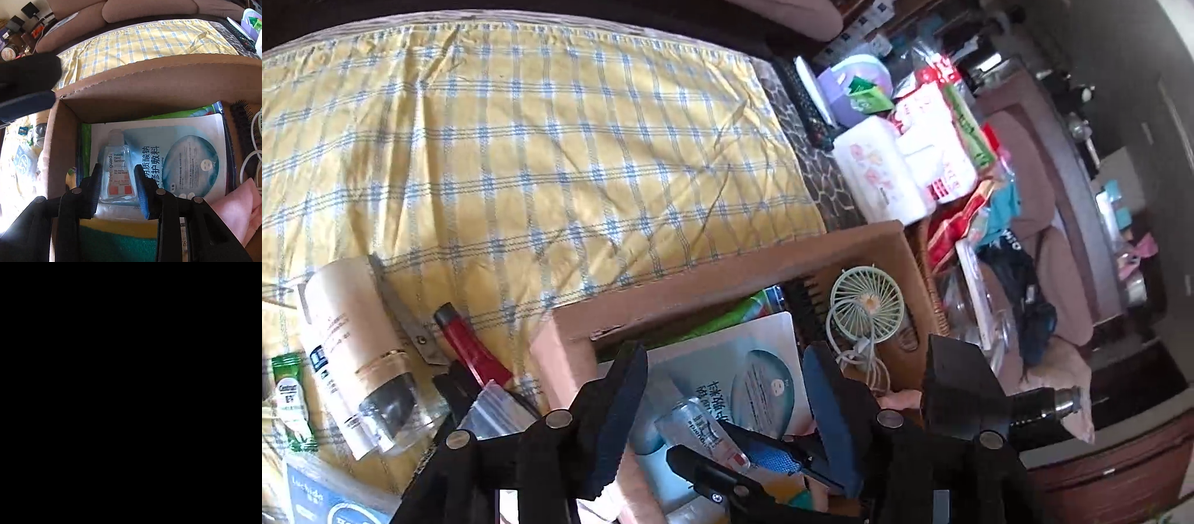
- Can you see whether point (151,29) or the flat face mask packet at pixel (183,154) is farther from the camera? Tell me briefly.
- Probably point (151,29).
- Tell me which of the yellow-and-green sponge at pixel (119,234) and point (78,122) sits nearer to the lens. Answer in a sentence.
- It looks like the yellow-and-green sponge at pixel (119,234) is nearer.
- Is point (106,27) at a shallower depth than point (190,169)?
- No
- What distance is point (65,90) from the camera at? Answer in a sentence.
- Point (65,90) sits about 119 millimetres away.
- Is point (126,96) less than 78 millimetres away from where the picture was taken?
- No
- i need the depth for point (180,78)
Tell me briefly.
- Around 109 millimetres.
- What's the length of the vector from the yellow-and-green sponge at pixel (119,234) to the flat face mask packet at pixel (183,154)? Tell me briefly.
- Best guess: 104 millimetres.
